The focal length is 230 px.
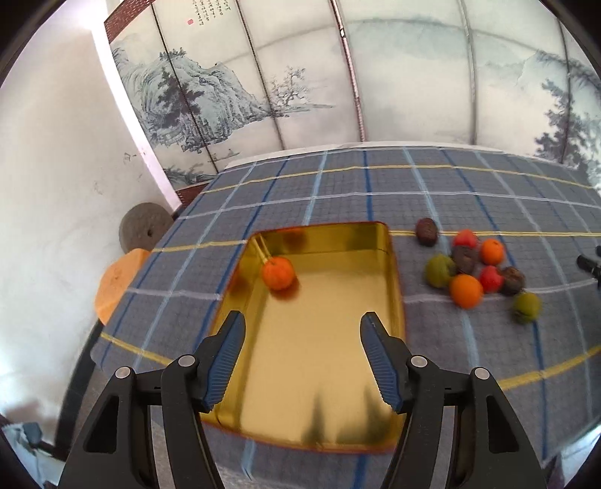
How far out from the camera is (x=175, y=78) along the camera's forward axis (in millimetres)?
891

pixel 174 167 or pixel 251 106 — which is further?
pixel 174 167

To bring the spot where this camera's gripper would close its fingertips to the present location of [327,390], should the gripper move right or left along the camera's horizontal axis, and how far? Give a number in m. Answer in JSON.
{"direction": "right", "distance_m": 0.024}

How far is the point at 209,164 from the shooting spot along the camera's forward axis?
1.34m

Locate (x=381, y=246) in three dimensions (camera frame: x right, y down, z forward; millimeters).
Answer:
(101, -11, 280)

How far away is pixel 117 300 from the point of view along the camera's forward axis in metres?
0.60

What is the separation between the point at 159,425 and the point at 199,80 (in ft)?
4.69

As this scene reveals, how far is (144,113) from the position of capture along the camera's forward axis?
107.2cm

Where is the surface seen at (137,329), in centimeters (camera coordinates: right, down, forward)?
(-26.5, 12.1, 28.9)

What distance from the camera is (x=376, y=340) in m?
0.09

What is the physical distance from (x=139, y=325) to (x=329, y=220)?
356 millimetres

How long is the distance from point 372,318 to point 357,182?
372 mm

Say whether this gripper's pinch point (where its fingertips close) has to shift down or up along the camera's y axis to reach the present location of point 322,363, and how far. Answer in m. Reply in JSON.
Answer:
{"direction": "down", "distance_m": 0.072}

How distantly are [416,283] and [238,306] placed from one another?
8.19 inches

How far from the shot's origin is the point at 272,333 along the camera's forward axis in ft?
0.80

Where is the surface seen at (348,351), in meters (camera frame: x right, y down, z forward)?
(0.047, 0.096, 0.211)

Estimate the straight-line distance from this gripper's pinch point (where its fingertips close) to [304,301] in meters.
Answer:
0.14

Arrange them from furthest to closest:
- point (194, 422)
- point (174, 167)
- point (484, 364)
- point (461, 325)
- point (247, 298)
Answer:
point (174, 167) → point (247, 298) → point (461, 325) → point (484, 364) → point (194, 422)

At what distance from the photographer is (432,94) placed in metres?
0.62

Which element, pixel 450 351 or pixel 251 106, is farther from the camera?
pixel 251 106

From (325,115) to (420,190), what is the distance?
0.72m

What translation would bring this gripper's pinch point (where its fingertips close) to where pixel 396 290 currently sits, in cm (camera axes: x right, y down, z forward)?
(8.9, -0.1, 7.3)

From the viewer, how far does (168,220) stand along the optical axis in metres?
1.52

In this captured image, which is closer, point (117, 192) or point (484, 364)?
point (484, 364)

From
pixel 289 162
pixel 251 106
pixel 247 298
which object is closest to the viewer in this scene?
pixel 247 298

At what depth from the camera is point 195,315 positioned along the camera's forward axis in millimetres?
287

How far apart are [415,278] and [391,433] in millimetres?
173
